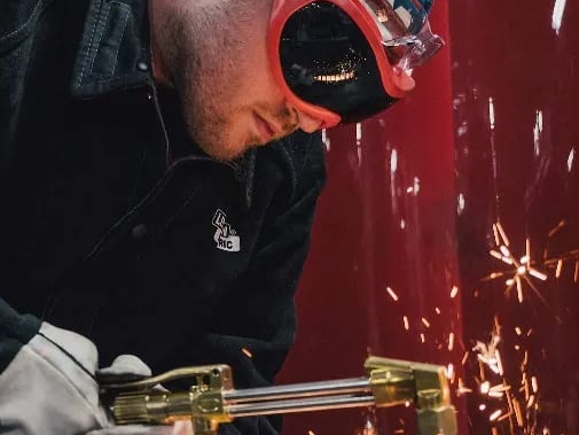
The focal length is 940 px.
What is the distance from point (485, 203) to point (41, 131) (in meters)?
1.12

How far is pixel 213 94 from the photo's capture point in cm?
151

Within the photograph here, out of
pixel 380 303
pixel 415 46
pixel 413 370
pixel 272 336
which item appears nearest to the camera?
pixel 413 370

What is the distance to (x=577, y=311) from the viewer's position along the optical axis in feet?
7.02

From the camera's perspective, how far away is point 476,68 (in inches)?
87.2

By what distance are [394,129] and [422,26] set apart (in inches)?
29.1

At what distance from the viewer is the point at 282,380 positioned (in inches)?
86.9

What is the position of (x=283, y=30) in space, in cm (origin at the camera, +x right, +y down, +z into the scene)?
(-1, -27, 136)

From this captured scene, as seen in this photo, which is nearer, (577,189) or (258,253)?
(258,253)

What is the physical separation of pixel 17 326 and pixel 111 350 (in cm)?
46

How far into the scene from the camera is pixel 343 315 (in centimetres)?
215

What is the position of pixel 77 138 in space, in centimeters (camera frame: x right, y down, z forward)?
(-34, -12, 148)

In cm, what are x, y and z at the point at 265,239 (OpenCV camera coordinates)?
(-5, 4, 182)

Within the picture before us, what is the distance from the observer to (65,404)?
1.16m

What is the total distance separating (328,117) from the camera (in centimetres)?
143

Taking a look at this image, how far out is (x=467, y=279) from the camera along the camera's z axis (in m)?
2.19

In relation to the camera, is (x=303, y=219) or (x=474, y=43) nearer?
(x=303, y=219)

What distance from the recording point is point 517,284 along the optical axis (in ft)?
7.06

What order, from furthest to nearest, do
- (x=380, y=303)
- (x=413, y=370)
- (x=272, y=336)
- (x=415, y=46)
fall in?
(x=380, y=303) → (x=272, y=336) → (x=415, y=46) → (x=413, y=370)

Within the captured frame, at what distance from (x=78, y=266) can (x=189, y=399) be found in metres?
0.47

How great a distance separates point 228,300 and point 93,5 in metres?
0.63

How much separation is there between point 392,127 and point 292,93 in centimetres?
81

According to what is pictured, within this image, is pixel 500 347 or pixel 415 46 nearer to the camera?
pixel 415 46
